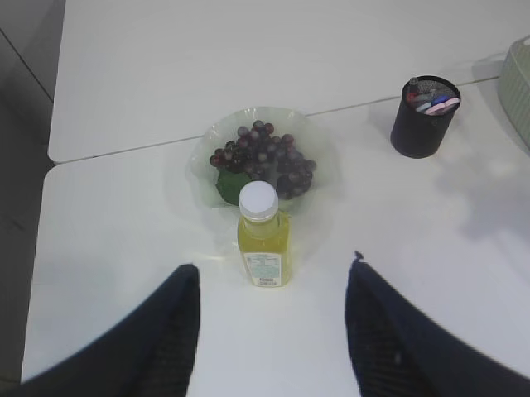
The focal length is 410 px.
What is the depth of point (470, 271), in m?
0.560
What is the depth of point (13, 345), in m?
1.079
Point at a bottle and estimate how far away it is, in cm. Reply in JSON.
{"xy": [263, 231], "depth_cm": 44.1}
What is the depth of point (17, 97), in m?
1.295
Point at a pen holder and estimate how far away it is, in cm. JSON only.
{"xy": [418, 132], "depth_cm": 61.3}
